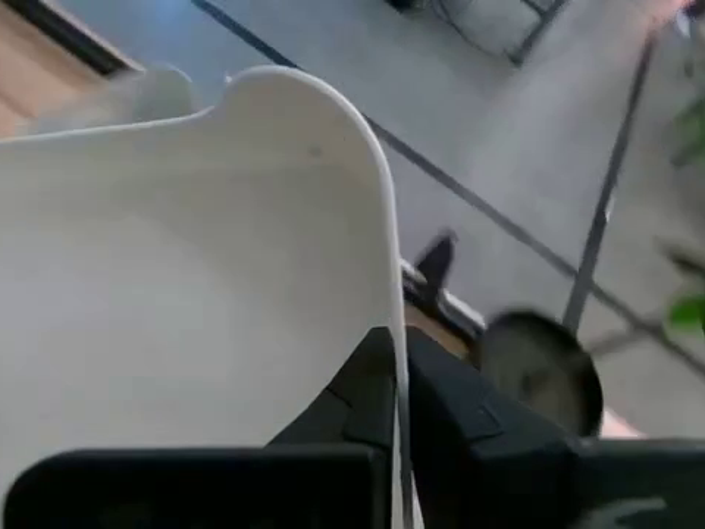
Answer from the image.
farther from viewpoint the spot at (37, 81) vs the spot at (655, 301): the spot at (655, 301)
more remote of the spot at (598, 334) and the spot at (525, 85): the spot at (525, 85)
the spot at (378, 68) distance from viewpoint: 2.35 meters
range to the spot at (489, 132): 2.40 meters
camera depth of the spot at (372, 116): 2.14 meters
